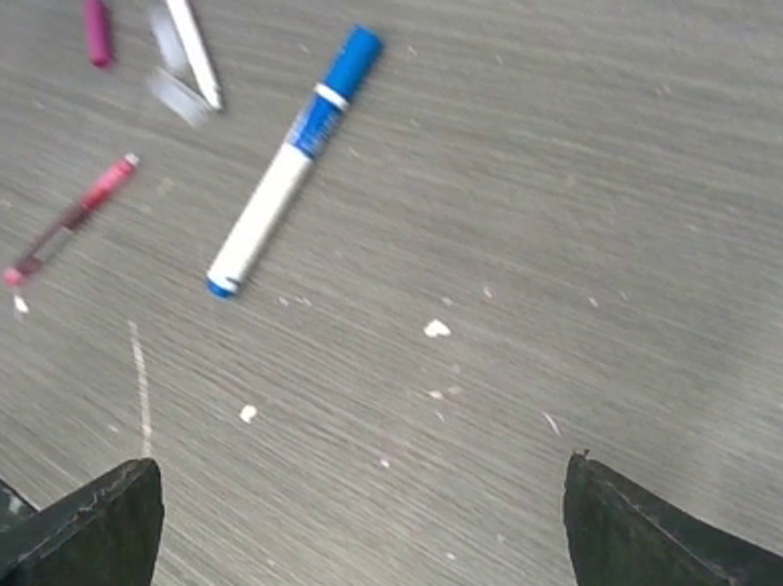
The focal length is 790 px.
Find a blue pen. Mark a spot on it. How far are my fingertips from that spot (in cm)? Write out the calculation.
Where the fingertips would meet: at (355, 471), depth ≈ 14.9 cm
Blue pen: at (318, 121), depth ≈ 36.8 cm
Forward = object depth - fingertip depth = 36.8 - 14.9 = 21.9 cm
Right of the fingertips ≈ -2.1 cm
Down from the fingertips ≈ -13.7 cm
Total distance = √(forward² + right² + down²) = √(21.9² + (-2.1)² + (-13.7)²) = 25.9 cm
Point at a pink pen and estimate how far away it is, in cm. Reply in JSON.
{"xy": [67, 225], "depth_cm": 46.3}
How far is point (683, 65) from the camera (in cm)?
30.2
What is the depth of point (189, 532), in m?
0.400
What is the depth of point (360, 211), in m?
0.367
